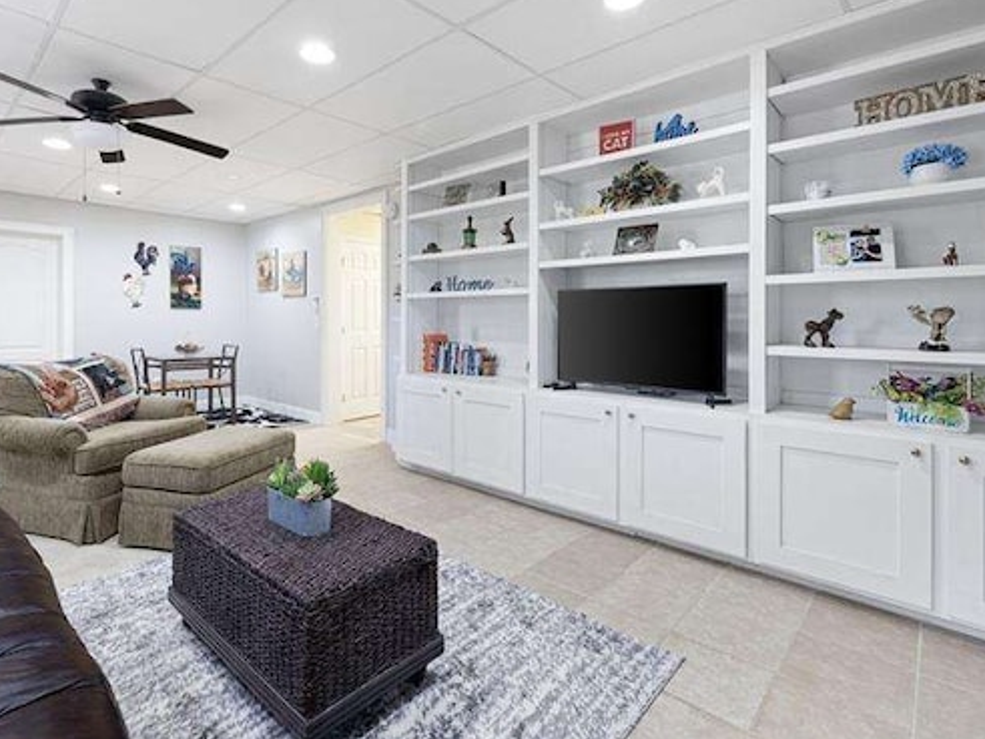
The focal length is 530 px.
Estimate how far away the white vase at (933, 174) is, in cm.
224.6
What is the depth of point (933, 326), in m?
2.281
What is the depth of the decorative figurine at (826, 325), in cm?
257.0
